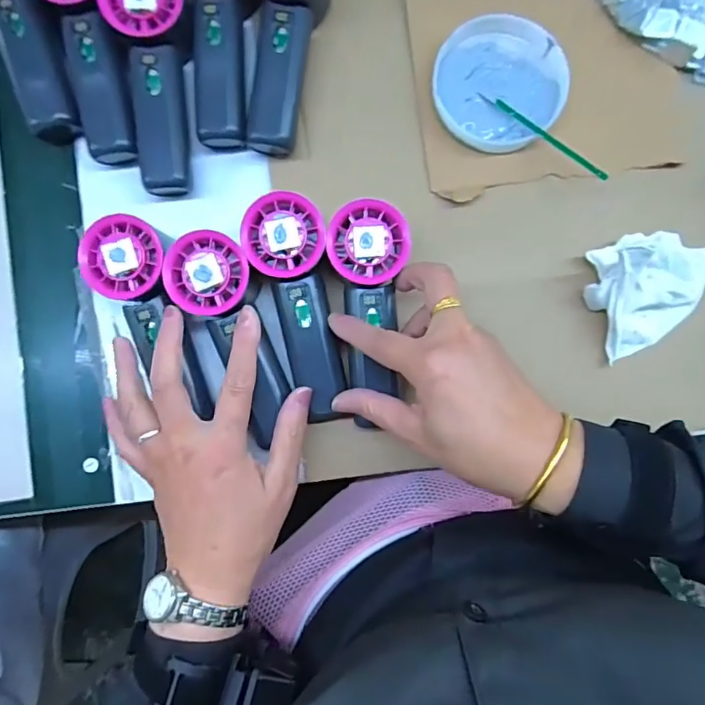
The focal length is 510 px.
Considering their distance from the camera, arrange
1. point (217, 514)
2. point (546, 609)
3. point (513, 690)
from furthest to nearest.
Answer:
point (217, 514) > point (546, 609) > point (513, 690)

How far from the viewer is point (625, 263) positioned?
0.357 meters

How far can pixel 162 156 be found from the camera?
14.85 inches

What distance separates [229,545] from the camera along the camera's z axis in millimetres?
320

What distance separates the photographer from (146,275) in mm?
353

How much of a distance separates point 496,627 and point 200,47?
419 mm

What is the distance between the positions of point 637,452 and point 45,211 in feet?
1.472

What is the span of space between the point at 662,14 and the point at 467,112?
0.167m

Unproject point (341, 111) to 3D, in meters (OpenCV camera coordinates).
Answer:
(-0.009, -0.191, 0.410)

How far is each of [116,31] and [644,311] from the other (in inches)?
17.33

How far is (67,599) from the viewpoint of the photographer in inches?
28.59

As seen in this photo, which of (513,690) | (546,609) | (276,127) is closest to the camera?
(513,690)

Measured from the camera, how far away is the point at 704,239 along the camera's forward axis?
15.68 inches

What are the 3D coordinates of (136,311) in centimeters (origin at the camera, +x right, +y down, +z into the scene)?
(-15.0, -2.8, 35.9)

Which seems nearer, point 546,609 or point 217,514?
point 546,609

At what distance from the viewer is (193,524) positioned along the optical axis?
1.066ft

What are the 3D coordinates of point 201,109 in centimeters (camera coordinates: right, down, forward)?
(-11.3, -18.2, 38.9)

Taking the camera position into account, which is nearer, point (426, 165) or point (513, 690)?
point (513, 690)

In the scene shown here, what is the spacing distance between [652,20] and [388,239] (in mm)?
280

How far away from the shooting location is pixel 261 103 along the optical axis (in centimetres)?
37.6

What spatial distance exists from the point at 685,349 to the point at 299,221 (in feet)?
1.012

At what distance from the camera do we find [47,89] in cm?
38.7

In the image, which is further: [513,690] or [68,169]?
[68,169]
